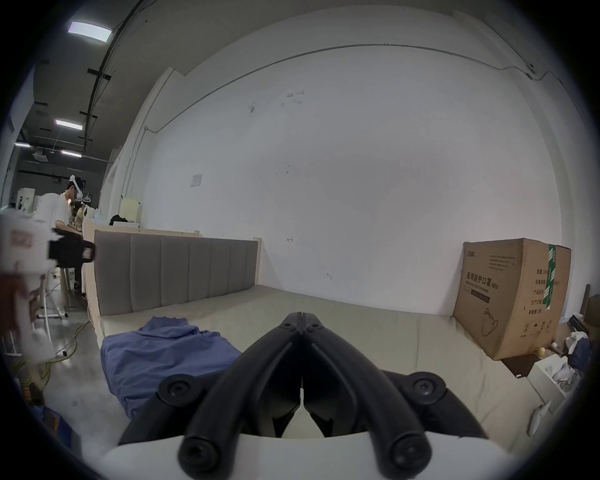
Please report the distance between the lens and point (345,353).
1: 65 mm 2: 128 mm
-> 1
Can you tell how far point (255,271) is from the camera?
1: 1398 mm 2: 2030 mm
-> 1
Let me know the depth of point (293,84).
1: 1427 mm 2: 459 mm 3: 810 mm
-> 1
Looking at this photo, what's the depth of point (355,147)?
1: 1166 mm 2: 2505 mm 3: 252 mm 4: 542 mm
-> 1
